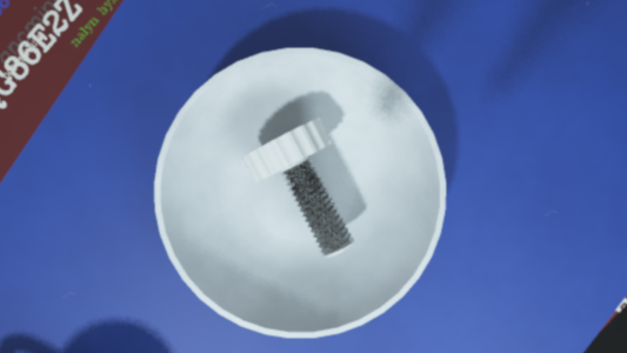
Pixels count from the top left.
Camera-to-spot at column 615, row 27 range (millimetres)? roughly 301 millimetres
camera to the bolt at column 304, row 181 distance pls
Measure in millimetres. roughly 265 millimetres
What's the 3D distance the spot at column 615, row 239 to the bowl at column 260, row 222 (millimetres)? roughly 220 millimetres
